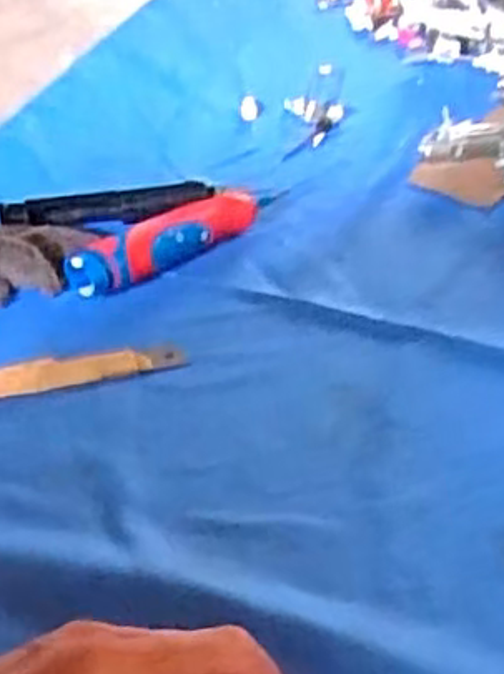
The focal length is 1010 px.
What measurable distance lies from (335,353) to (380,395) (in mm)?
48

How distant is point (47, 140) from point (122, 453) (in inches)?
14.49

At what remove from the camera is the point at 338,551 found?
0.454m

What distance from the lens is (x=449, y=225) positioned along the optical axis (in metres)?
0.667

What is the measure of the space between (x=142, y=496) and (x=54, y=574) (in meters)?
0.059

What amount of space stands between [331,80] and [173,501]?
455 mm

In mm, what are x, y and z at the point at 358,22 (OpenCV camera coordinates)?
(91, -260, 916)

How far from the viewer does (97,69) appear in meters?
0.886

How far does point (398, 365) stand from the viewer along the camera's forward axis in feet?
1.830

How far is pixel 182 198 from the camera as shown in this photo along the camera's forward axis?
0.687 meters

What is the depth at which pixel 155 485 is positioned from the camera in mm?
492

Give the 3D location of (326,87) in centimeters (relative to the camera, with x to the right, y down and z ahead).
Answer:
(5.8, -18.8, 82.5)

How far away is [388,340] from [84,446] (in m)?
0.182

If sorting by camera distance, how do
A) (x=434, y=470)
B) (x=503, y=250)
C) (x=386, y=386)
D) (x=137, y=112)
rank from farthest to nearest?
(x=137, y=112)
(x=503, y=250)
(x=386, y=386)
(x=434, y=470)

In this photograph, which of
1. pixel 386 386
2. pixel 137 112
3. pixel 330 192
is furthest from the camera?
pixel 137 112

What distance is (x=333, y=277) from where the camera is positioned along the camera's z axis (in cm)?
63.0

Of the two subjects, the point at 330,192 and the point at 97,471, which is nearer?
the point at 97,471

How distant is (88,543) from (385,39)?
57.1 cm

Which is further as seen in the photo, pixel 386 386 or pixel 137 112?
pixel 137 112

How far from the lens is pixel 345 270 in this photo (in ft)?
2.078

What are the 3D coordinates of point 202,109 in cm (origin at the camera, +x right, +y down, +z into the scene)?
(-3.7, -16.9, 81.7)

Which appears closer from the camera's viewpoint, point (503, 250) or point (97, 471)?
point (97, 471)

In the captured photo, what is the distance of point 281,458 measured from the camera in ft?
1.653
